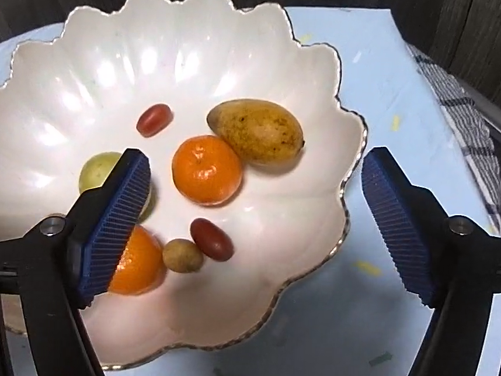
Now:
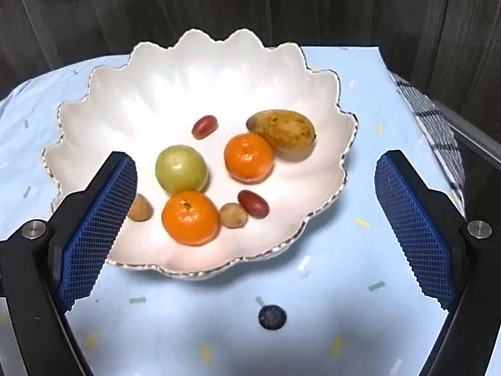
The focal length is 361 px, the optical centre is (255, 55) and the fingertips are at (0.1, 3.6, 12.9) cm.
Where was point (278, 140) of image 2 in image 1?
[247, 151]
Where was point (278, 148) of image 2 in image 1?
[249, 160]
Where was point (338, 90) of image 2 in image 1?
[339, 75]
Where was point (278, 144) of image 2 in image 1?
[248, 156]
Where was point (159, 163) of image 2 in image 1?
[81, 179]
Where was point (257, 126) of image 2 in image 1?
[220, 125]
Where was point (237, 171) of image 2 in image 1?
[188, 192]
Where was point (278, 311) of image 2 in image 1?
out of view
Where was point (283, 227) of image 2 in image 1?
[251, 285]
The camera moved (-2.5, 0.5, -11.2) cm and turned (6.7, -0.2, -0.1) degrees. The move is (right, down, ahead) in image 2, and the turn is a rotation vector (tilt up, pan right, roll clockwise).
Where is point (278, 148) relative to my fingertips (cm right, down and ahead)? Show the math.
Same point in image 1: (249, 160)
Lens distortion: small
Without the rotation = (249, 160) rotated by (-6.7, 0.2, 0.1) degrees = (250, 208)
Shift in y = 208 - 148 = 60 px
Pixels from centre = 208 - 55 = 153 px
Depth = (focal length * move down - pixels from centre * move ahead) / shift = (361 * 0.5 - 153 * (-11.2)) / 60 = (180.5 - (-1713.6)) / 60 = 1894.1 / 60 = 31.6 cm
Right of the camera ~ 2.1 cm
Down from the camera ~ 8.3 cm
From the fingertips = (right, down, depth) - fingertips = (2.1, 8.3, 31.6) - (0.1, 3.6, 12.9) = (2.0, 4.7, 18.7) cm
Between the fingers? no
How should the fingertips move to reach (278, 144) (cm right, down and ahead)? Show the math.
Same point in image 1: (248, 156)
Lens distortion: small
Without the rotation = (248, 156) rotated by (-6.7, 0.2, 0.1) degrees = (249, 203)
Shift in y = 203 - 144 = 59 px
Pixels from centre = 203 - 55 = 148 px
Depth = (focal length * move down - pixels from centre * move ahead) / shift = (361 * 0.5 - 148 * (-11.2)) / 59 = (180.5 - (-1657.6)) / 59 = 1838.1 / 59 = 31.2 cm
Right of the camera ~ 2.1 cm
Down from the camera ~ 7.9 cm
From the fingertips = (right, down, depth) - fingertips = (2.1, 7.9, 31.2) - (0.1, 3.6, 12.9) = (2.0, 4.3, 18.3) cm
Between the fingers? no
